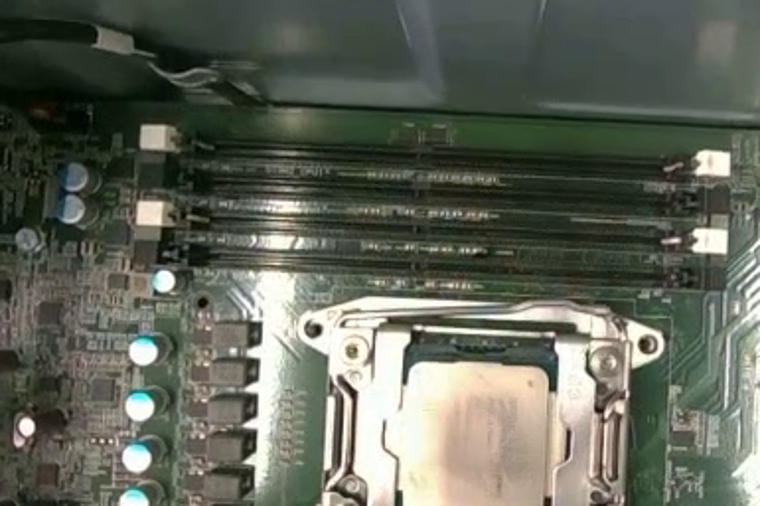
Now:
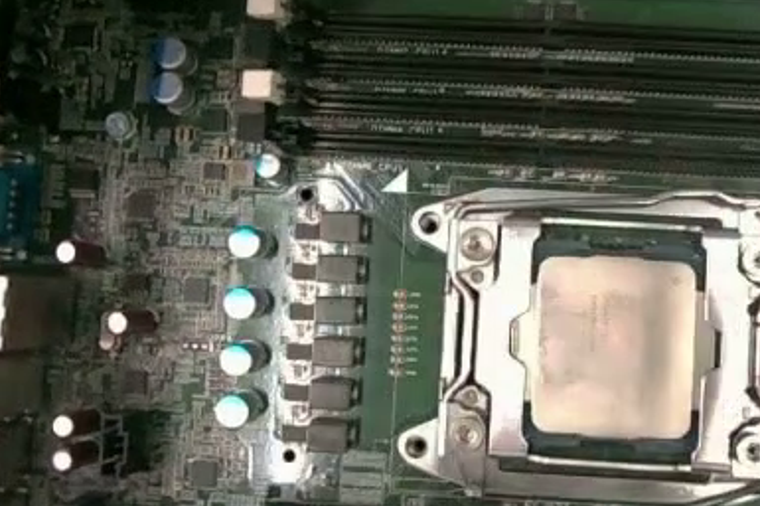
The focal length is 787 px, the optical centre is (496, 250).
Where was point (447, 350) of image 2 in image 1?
[328, 445]
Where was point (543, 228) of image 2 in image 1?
[414, 334]
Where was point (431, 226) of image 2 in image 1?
[315, 330]
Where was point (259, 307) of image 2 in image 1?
[159, 407]
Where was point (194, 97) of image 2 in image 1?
[98, 213]
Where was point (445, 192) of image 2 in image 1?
[327, 300]
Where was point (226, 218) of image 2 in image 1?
[129, 324]
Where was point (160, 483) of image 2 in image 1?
out of view
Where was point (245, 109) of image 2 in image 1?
[141, 235]
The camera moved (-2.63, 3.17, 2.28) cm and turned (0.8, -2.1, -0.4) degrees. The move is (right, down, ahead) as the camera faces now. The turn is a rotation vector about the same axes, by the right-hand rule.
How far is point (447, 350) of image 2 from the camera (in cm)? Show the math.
In image 1: (328, 445)
Lens distortion: small
Without the rotation = (328, 445) rotated by (-0.8, 2.1, 0.4) degrees = (356, 454)
Shift in y = 454 − 350 = 104 px
Pixels from centre = 454 − 250 = 204 px
Depth = (focal length × move down − pixels from centre × move ahead) / shift = (787 × 3.17 − 204 × 2.28) / 104 = (2494.79 − 465.12) / 104 = 2029.67 / 104 = 19.5 cm
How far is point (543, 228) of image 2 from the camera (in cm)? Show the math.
In image 1: (414, 334)
Lens distortion: small
Without the rotation = (414, 334) rotated by (-0.8, 2.1, 0.4) degrees = (442, 344)
Shift in y = 344 − 228 = 116 px
Pixels from centre = 344 − 250 = 94 px
Depth = (focal length × move down − pixels from centre × move ahead) / shift = (787 × 3.17 − 94 × 2.28) / 116 = (2494.79 − 214.32) / 116 = 2280.47 / 116 = 19.7 cm
